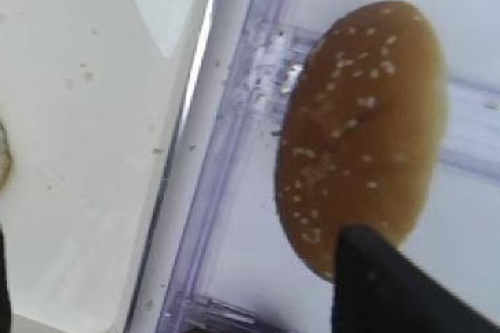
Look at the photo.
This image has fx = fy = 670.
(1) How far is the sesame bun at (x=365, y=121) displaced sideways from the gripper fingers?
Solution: 5.2 centimeters to the right
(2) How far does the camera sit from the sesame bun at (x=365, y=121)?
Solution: 17.9 centimeters
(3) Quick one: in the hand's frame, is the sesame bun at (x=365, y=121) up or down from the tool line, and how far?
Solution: 0.1 centimeters up
